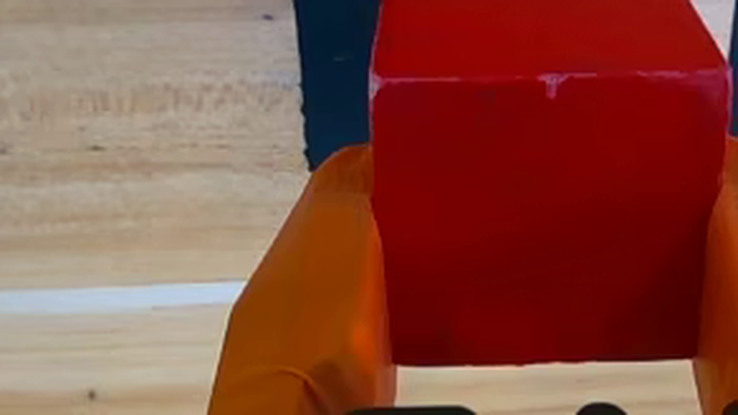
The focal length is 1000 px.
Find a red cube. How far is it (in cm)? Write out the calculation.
Position in the image: (544, 97)
Opposite edges: (375, 163), (721, 163)
Apparent size = 721 − 375 = 346 px
True size ≈ 3.8 cm
Distance = focal length × true size ÷ apparent size = 1000 × 3.8 ÷ 346 = 11.0 cm
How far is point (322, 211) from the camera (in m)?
0.117
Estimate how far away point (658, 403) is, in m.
0.233
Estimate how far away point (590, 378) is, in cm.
22.9
